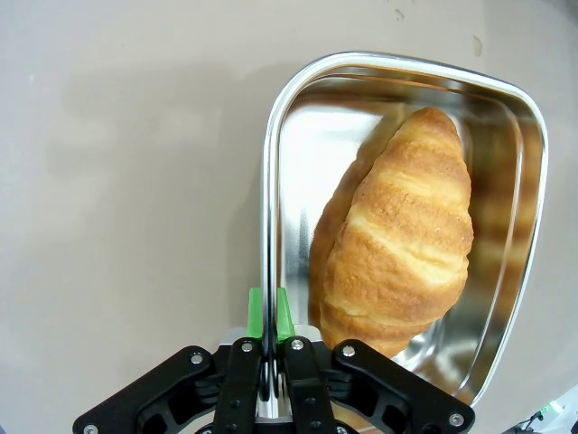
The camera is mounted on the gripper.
**Say the depth of pixel [205, 272].**
16.0 cm.

**depth from camera for pixel [414, 102]**
14.2 cm.

**Tell me the distance from the viewpoint to pixel [139, 354].**
17.0 cm.

**Is pixel [219, 219] more remote from the camera than pixel [275, 315]? True or false?**
True.

**What's the camera depth reading for pixel [29, 232]?**
13.7 cm.

**how far away is pixel [397, 348] from the camera in this shot**
14.2 cm.

**Distance of pixel [205, 272] relative to pixel [275, 315]?**
5.2 cm.

**how far away is pixel [219, 219] from pixel [29, 232]**
10.5 cm.

